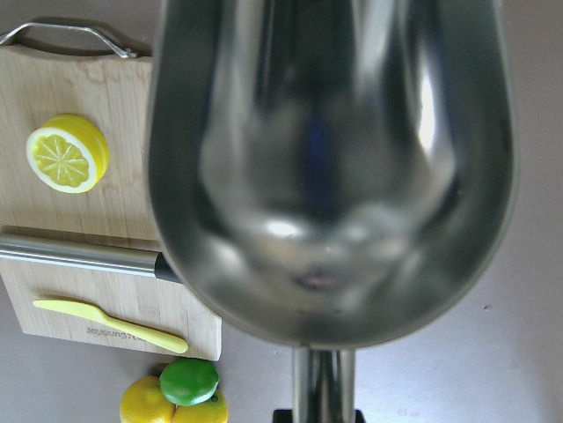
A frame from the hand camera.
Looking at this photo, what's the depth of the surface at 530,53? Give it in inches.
Close to 11.1 in.

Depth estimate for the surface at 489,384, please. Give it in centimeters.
It's roughly 46.2 cm from the lens.

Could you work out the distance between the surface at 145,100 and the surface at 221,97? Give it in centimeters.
21.8 cm

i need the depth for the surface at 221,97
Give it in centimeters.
About 12.1 cm from the camera.

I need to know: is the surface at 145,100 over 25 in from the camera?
No.

